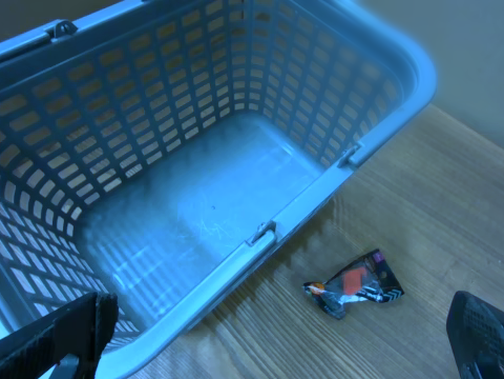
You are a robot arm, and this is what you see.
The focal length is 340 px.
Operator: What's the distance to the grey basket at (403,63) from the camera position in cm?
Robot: Around 34.5 centimeters.
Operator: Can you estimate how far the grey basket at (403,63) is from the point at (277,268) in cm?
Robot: My estimate is 32.4 centimeters.
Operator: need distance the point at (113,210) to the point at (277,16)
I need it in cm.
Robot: About 35.9 centimeters apart.
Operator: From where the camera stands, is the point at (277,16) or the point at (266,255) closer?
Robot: The point at (266,255) is the nearer one.
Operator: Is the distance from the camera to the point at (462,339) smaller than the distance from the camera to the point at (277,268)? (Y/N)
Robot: Y
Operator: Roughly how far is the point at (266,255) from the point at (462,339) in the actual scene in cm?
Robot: Roughly 16.9 centimeters in a straight line.
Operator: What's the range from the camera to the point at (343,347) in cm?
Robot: Roughly 45.8 centimeters.
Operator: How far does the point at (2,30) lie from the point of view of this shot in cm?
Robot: Roughly 48.4 centimeters from the viewpoint.
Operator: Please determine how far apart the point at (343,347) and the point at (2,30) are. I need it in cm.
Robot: approx 63.3 centimeters
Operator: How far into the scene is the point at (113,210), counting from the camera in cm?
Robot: Approximately 52.0 centimeters.
